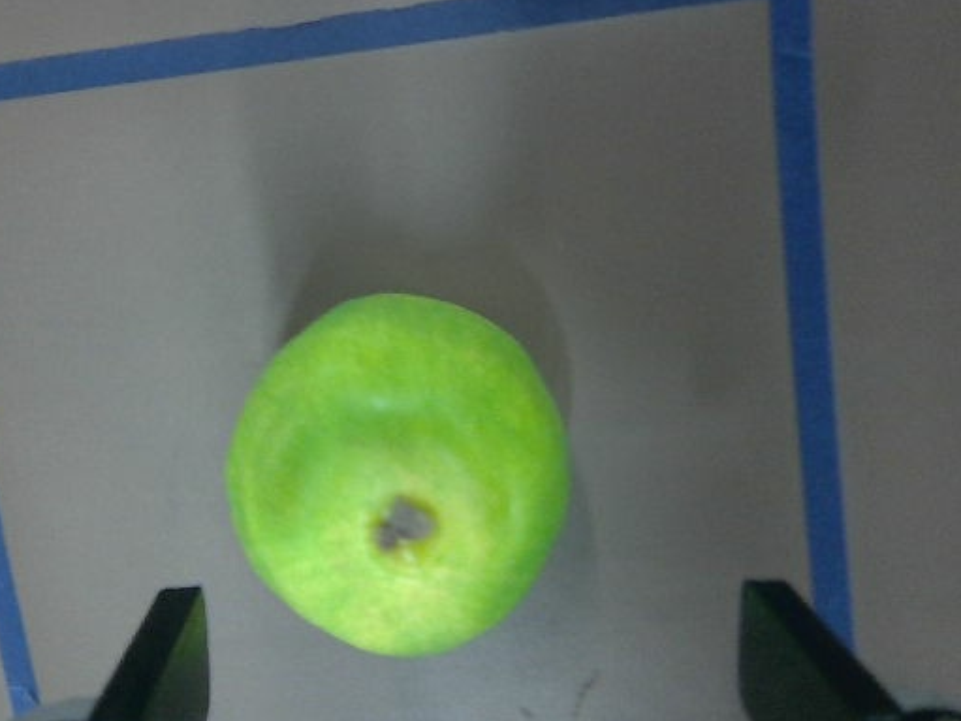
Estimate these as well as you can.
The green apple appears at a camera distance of 16.8 cm.
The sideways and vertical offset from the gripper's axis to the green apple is 1.2 cm left and 2.1 cm up.
